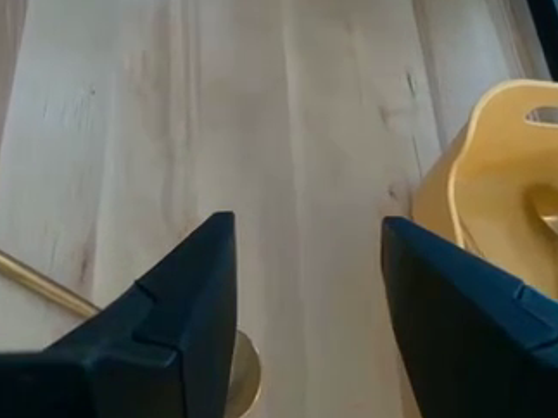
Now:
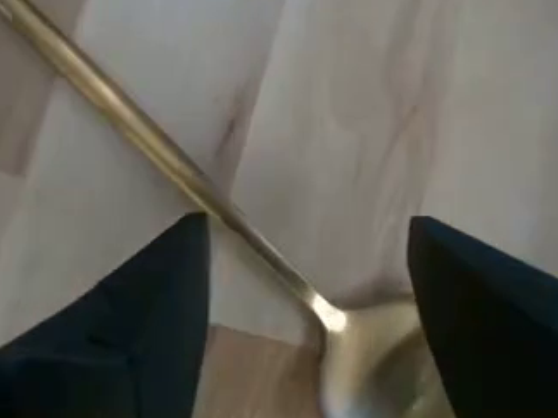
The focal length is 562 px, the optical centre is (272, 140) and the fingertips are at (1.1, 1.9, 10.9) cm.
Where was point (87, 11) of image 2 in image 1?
out of view
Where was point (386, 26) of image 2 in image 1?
[159, 194]
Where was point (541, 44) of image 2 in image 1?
[243, 187]
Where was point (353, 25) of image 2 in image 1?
[142, 197]
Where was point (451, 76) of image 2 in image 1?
[198, 212]
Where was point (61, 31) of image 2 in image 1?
out of view
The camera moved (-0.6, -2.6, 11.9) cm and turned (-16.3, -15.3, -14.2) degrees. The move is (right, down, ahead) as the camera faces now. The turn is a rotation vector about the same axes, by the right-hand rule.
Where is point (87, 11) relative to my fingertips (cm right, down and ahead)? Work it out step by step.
Match in image 1: out of view, so can't triangulate
Depth ≈ 12.8 cm
Right of the camera = (x - centre x) × depth / focal length = (87 - 272) × 12.8 / 562 = -4.2 cm
Down from the camera = (y - centre y) × depth / focal length = (11 - 140) × 12.8 / 562 = -2.9 cm
Offset = (right, down, depth) - fingertips = (-4.2, -2.9, 12.8) - (1.1, 1.9, 10.9) = (-5.3, -4.8, 1.9) cm
Between the fingers? no
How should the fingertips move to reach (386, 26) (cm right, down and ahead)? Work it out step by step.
Match in image 1: (159, 194)
Lens distortion: small
Corrected for the turn = (159, 194) rotated by (16.3, 15.3, 14.2) degrees = (320, 23)
Parallax in x = 320 - 386 = -66 px
Pixels from centre = 320 - 272 = 48 px
Depth = (focal length × move right - pixels from centre × move ahead) / parallax = (562 × (-0.6) - 48 × 11.9) / (-66) = (-337.2 - 571.2) / (-66) = -908.4 / (-66) = 13.8 cm
Right of the camera = (x - centre x) × depth / focal length = (386 - 272) × 13.8 / 562 = 2.8 cm
Down from the camera = (y - centre y) × depth / focal length = (26 - 140) × 13.8 / 562 = -2.8 cm
Offset = (right, down, depth) - fingertips = (2.8, -2.8, 13.8) - (1.1, 1.9, 10.9) = (1.7, -4.7, 2.9) cm
Between the fingers? no
